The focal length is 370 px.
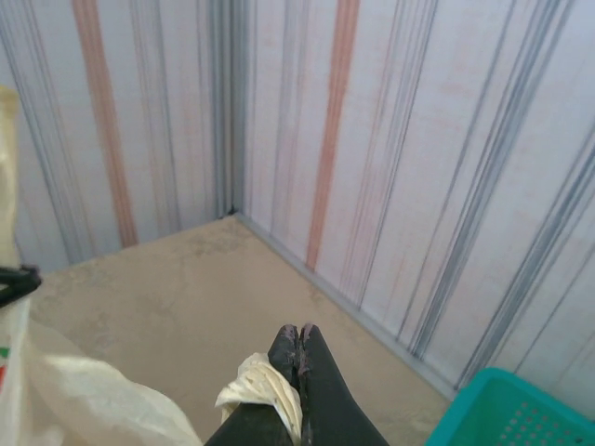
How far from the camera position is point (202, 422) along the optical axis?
1.508ft

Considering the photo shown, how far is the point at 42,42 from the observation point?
1.875 ft

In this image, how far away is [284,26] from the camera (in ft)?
2.086

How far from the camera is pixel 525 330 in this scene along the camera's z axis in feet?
1.460

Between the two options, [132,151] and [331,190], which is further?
[132,151]

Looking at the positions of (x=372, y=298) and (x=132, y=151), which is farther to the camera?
(x=132, y=151)

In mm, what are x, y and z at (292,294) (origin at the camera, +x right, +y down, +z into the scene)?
(-5, 135, 674)

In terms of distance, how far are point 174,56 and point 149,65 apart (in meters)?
0.052

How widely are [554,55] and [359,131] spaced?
0.869 ft

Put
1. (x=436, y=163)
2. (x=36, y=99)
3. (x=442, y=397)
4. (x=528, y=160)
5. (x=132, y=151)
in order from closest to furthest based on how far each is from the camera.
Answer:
(x=528, y=160) → (x=436, y=163) → (x=442, y=397) → (x=36, y=99) → (x=132, y=151)

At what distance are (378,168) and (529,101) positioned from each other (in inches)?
8.60

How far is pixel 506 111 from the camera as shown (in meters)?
0.398

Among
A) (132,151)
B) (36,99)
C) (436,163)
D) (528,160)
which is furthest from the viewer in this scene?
(132,151)

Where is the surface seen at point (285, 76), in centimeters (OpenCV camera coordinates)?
(-1.7, -26.3, 66.7)

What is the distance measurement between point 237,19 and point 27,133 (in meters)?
0.432

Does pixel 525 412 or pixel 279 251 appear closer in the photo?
pixel 525 412

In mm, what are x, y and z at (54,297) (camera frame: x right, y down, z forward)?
(-408, 130, 614)

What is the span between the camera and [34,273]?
241 mm

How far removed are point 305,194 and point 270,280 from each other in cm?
17.8

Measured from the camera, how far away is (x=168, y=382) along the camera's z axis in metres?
0.503

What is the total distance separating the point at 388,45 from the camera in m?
0.489

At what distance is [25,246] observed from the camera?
69.0 centimetres

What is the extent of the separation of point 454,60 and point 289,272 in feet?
1.507
